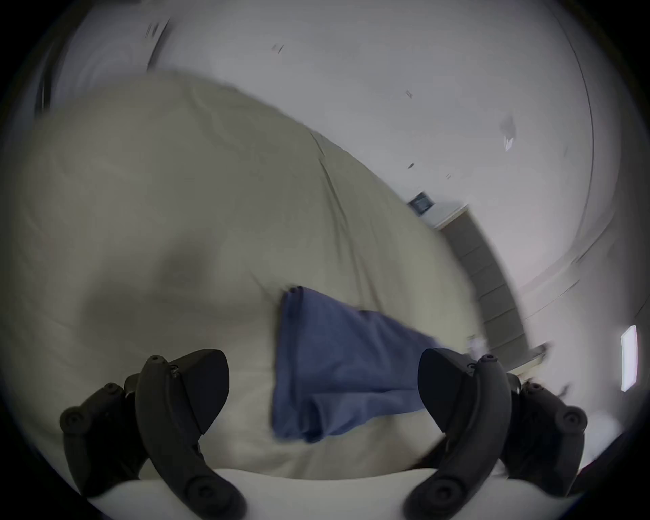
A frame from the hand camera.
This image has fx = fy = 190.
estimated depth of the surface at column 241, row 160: 27 cm
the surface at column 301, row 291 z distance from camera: 21 cm
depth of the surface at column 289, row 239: 26 cm
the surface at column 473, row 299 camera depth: 91 cm
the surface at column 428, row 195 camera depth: 118 cm
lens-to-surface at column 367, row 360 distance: 22 cm
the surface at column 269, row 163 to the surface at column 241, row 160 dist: 6 cm
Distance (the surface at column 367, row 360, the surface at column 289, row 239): 19 cm
